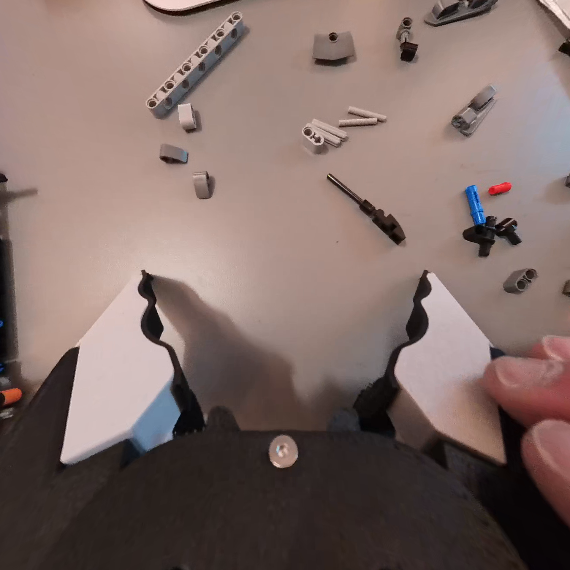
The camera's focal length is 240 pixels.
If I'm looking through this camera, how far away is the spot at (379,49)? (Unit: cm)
It's roughly 16cm from the lens.
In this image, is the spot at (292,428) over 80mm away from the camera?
yes
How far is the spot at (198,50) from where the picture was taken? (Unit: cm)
It's roughly 15cm from the lens.
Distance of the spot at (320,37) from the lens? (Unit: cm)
15cm from the camera.
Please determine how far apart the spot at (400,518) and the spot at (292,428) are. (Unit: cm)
It's about 10cm.
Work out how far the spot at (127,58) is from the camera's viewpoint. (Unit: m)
Estimated at 0.16m.
